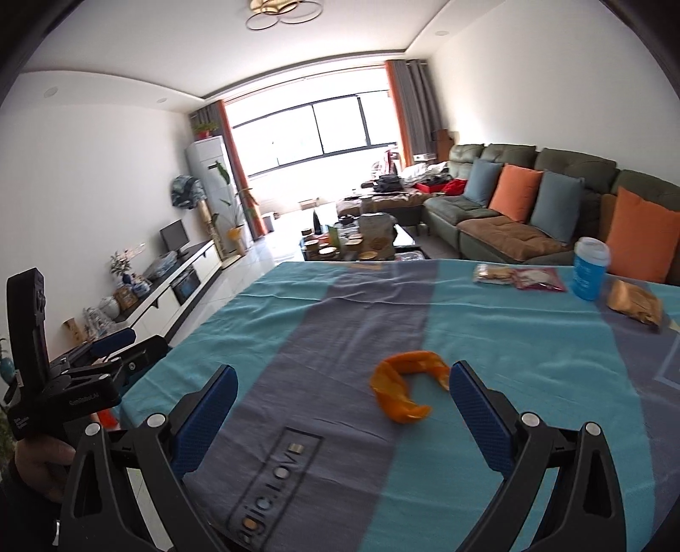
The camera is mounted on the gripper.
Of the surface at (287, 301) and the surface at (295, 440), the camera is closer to the surface at (295, 440).
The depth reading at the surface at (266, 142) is 4.38 metres.
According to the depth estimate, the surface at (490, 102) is 1.76 metres from the camera.
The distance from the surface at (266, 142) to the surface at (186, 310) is 3.86 metres.
